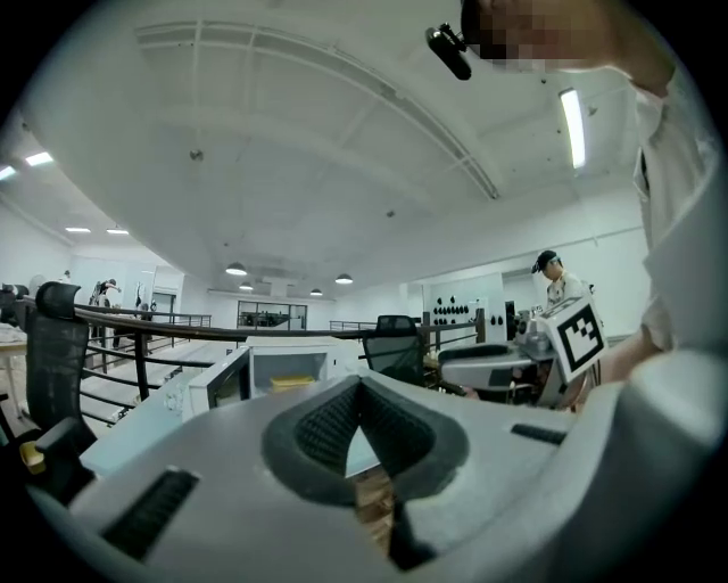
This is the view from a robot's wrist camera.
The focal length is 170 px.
measured depth of the spot at [506, 276] = 4.30 m
measured depth of the spot at [299, 142] = 1.97 m
measured depth of the spot at [299, 204] = 3.42 m
measured depth of the spot at [308, 216] = 3.87 m
measured depth of the spot at [396, 137] = 1.96 m
measured depth of the spot at [348, 131] = 1.88 m
depth at the spot at [312, 134] = 1.88 m
